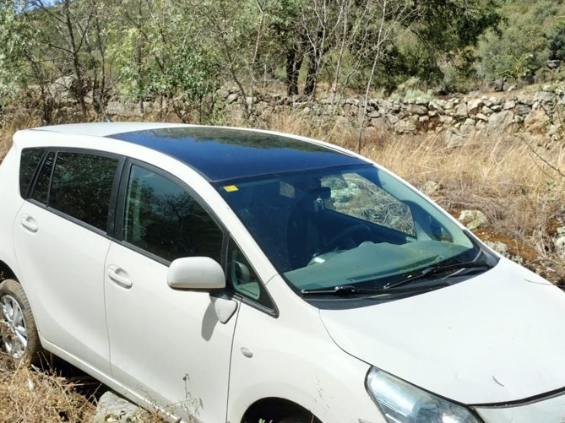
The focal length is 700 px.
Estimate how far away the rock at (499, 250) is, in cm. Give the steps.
Edge pixels: (485, 241), (515, 255)
Real size ~ 28.7 cm
Size in the image = sqrt((515 - 485)**2 + (255 - 241)**2) = 33 px
Distance from the camera = focal length * real size / size in the image = 700 * 28.7 / 33 = 608.8 cm
